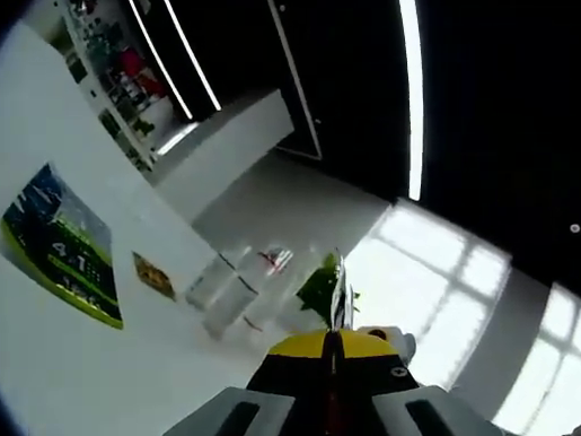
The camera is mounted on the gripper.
Input: what's the real distance the small orange card @ column 152, row 276 to the plant @ column 322, row 289
I need it in m.
Output: 0.79
Input: Could you estimate how far the small orange card @ column 152, row 276 is from the camera (m)?
Output: 0.26
Input: 0.6 meters — is the plant @ column 322, row 289 closer than that to the camera? Yes or no?
Output: No
Input: Report the depth value at the surface at column 373, row 198. I need it in m.
Output: 2.91
Input: Which is the more faraway one, the surface at column 448, row 227 or the surface at column 265, row 123?
Output: surface at column 265, row 123
Input: distance from camera to the surface at column 235, row 397 (m)?
Output: 0.06
Input: Identify whichever of the surface at column 202, row 162 and the surface at column 491, row 332 lies farther from the camera.
Output: surface at column 202, row 162
Input: How far back from the lens is the surface at column 442, row 366 (m)?
Output: 1.58
